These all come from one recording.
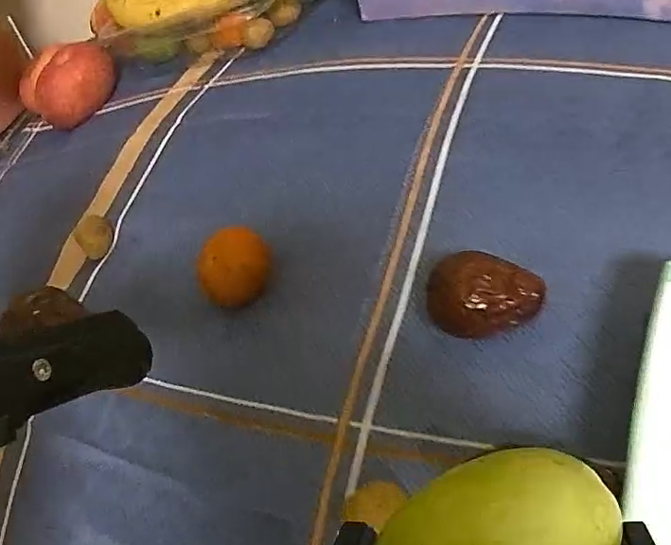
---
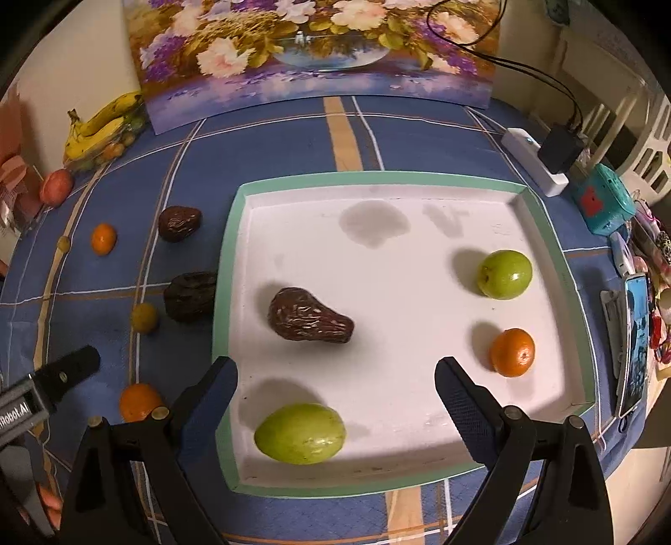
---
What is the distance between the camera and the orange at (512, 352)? Seen from the camera, the orange at (512, 352) lies at a depth of 14.0cm.
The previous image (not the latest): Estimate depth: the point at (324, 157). Judging by eye, the point at (324, 157) is 31.7cm from the camera.
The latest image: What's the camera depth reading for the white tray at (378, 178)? The white tray at (378, 178) sits 20.6cm from the camera.
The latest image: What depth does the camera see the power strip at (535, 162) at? The z-distance from the camera to the power strip at (535, 162) is 23.7cm.
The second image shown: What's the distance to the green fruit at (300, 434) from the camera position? The camera is separated from the green fruit at (300, 434) by 11.8cm.
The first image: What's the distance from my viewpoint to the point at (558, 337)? Measured from the camera, the point at (558, 337) is 21.0cm away.
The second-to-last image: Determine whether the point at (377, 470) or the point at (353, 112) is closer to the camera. Of the point at (377, 470) and the point at (353, 112), the camera is closer to the point at (377, 470).
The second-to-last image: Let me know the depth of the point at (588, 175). The point at (588, 175) has a depth from the camera of 24.9cm.
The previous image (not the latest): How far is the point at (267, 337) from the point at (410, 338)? The Euclidean distance from the point at (267, 337) to the point at (410, 338) measures 6.7cm.
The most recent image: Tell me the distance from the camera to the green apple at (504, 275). The range from the camera to the green apple at (504, 275) is 15.6cm.
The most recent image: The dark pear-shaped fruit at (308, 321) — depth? The camera is separated from the dark pear-shaped fruit at (308, 321) by 15.1cm.
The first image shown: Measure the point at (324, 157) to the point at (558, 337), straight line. The point at (324, 157) and the point at (558, 337) sit about 16.7cm from each other.
